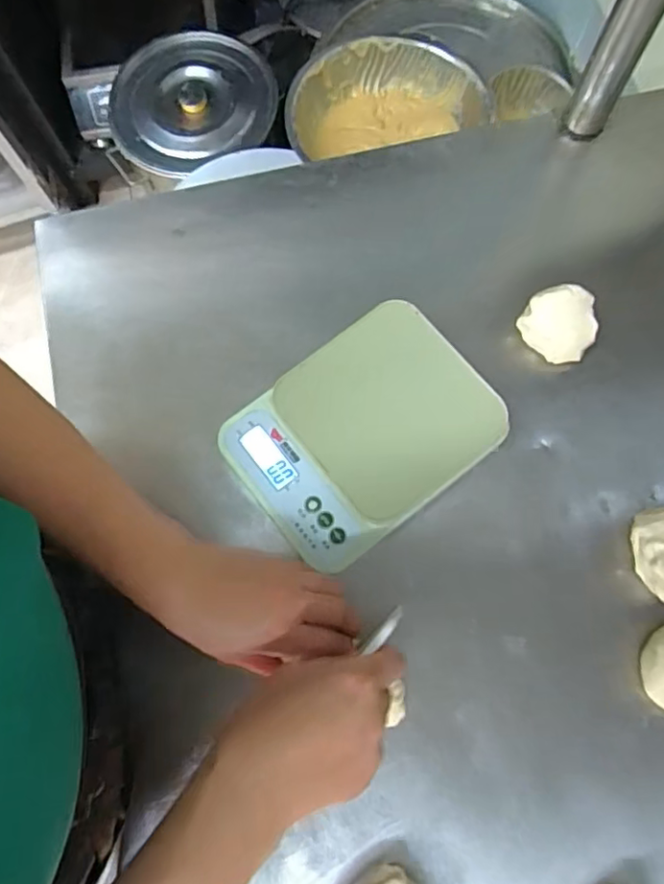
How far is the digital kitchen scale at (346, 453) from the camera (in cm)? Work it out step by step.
Opposite edges: (264, 511), (462, 355)
Real size ≈ 19.8 cm
Size in pixels = √((462 - 264)² + (511 - 355)²) = 252 px
Focal length ≈ 590 px
Distance from the camera = focal length × real size / size in pixels = 590 × 19.8 / 252 = 46.4 cm
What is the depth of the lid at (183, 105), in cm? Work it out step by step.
Opposite edges: (108, 105), (278, 105)
Real size ≈ 32.7 cm
Size in pixels = 278 - 108 = 170 px
Distance from the camera = focal length × real size / size in pixels = 590 × 32.7 / 170 = 113.5 cm
